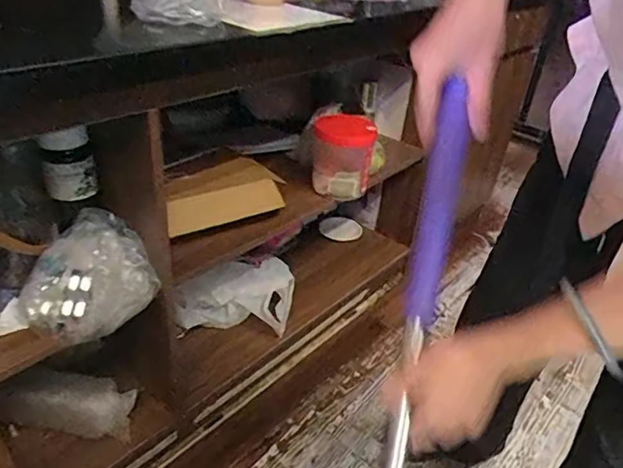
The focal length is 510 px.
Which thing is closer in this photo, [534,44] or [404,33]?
[534,44]

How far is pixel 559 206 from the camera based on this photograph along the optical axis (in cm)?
52.5

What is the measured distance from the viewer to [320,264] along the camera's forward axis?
155.1 centimetres

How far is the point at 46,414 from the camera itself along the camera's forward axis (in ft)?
3.017

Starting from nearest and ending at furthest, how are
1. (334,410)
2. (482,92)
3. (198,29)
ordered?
1. (482,92)
2. (198,29)
3. (334,410)

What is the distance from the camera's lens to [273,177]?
1117 millimetres

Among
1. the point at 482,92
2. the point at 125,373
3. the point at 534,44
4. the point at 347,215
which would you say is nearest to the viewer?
the point at 482,92

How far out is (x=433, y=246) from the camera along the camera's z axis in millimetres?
501

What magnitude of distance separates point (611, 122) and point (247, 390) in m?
0.972

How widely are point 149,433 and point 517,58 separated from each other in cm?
92.5

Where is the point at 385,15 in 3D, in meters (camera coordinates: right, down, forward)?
(0.177, -0.520, 1.211)

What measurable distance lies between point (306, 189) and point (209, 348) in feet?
1.435

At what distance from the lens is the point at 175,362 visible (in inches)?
45.04

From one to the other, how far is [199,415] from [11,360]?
0.484 metres

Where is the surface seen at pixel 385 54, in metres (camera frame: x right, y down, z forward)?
(0.191, -0.461, 1.308)

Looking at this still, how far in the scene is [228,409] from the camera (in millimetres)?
1176

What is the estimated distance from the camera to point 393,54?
1350 millimetres

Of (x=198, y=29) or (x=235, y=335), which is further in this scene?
(x=235, y=335)

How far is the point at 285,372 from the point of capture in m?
1.294

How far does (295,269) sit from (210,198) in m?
0.522

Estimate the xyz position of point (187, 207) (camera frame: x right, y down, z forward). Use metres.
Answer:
(-0.231, -0.048, 0.942)

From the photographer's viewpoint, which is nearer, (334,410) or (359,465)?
(359,465)

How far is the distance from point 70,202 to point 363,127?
709 mm
